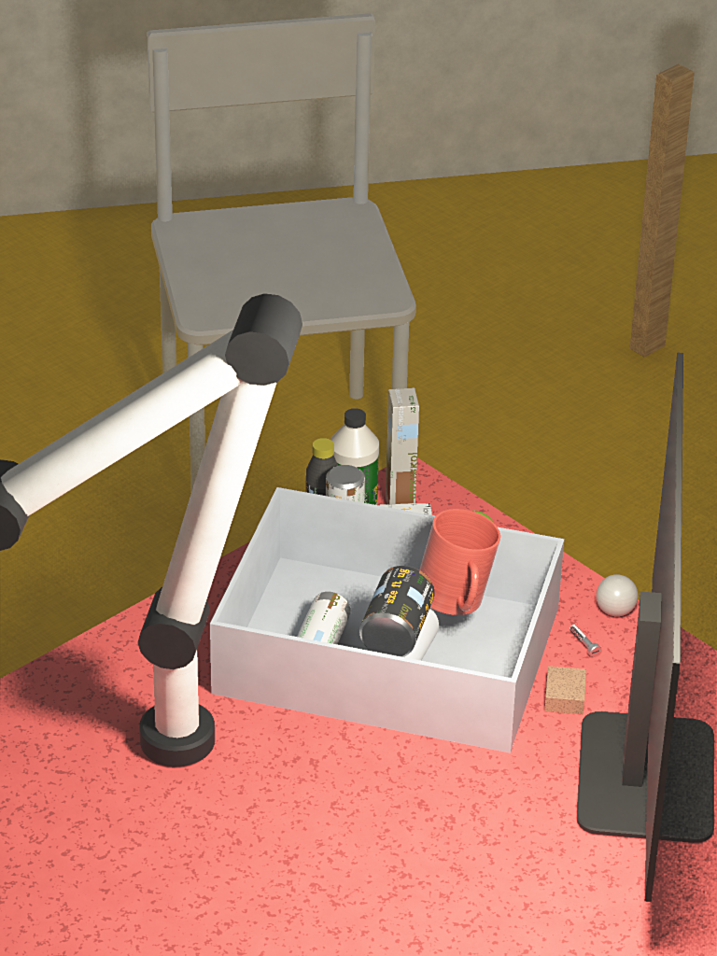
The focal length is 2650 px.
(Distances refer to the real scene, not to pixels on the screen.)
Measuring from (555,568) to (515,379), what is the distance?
197.4cm

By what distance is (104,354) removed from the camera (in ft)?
17.991

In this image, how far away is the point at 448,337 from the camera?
555.7 centimetres

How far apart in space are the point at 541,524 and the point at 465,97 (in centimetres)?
131.6

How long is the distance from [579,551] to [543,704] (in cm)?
155.8

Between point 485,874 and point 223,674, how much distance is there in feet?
1.498

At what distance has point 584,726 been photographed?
3.404m

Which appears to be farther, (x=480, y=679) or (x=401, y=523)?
(x=401, y=523)

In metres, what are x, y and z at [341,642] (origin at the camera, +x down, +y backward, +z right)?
(0.220, -3.538, -0.023)

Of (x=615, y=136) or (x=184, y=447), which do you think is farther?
(x=615, y=136)

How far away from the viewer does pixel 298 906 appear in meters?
3.157

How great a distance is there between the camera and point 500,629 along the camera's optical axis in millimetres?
3565

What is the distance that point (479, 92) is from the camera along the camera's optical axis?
5965mm

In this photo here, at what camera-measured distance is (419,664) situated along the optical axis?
10.922 feet

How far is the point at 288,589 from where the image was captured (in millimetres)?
3625

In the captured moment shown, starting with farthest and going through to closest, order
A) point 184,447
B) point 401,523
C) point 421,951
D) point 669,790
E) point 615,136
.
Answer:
point 615,136 → point 184,447 → point 401,523 → point 669,790 → point 421,951

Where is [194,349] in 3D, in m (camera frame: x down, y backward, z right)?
(-0.231, -4.758, -0.294)
